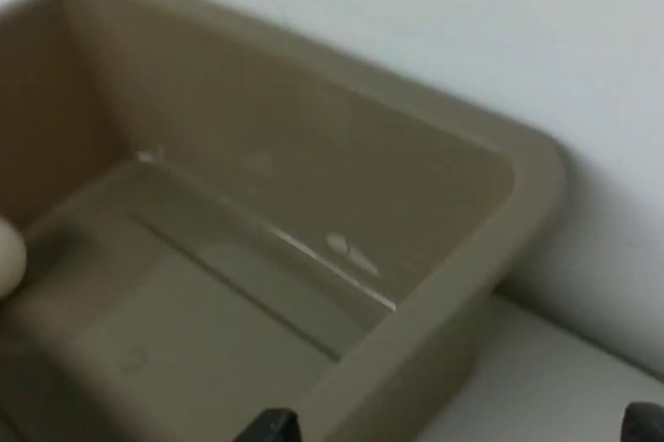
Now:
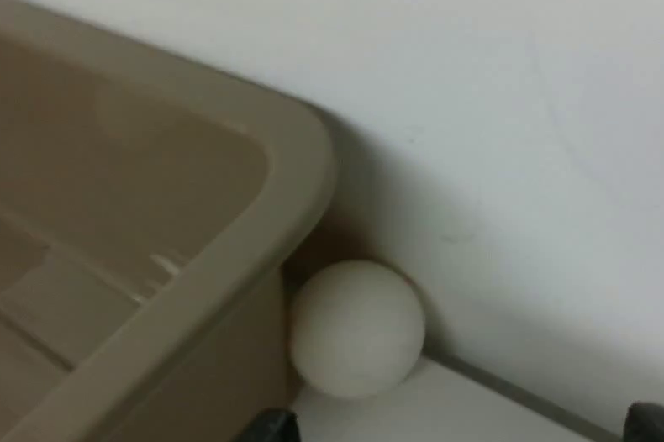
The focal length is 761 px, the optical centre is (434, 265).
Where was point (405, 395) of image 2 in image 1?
[566, 375]
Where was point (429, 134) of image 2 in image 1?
[629, 166]
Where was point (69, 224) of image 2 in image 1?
[277, 210]
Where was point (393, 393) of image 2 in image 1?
[556, 373]
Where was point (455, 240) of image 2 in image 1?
[626, 252]
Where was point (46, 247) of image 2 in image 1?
[257, 227]
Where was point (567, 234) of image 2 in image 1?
out of view
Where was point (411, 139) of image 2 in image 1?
[610, 168]
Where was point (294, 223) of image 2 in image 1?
[545, 225]
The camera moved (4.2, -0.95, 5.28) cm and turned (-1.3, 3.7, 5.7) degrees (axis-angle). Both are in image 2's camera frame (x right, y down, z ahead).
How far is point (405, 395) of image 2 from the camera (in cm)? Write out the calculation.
Same point in image 1: (566, 375)
Lens distortion: small
Without the rotation = (566, 375) rotated by (1.3, -3.7, -5.7) degrees = (525, 345)
Disparity in x = 525 - 405 = 120 px
Pixels from centre = 525 - 434 = 91 px
Depth = (focal length * move right - pixels from centre * move ahead) / disparity = (761 * 4.2 - 91 * 5.28) / 120 = (3196.2 - 480.48) / 120 = 2715.72 / 120 = 22.6 cm
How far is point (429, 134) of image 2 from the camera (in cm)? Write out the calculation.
Same point in image 1: (629, 166)
Lens distortion: small
Without the rotation = (629, 166) rotated by (1.3, -3.7, -5.7) degrees = (567, 134)
Disparity in x = 567 - 429 = 138 px
Pixels from centre = 567 - 434 = 133 px
Depth = (focal length * move right - pixels from centre * move ahead) / disparity = (761 * 4.2 - 133 * 5.28) / 138 = (3196.2 - 702.24) / 138 = 2493.96 / 138 = 18.1 cm
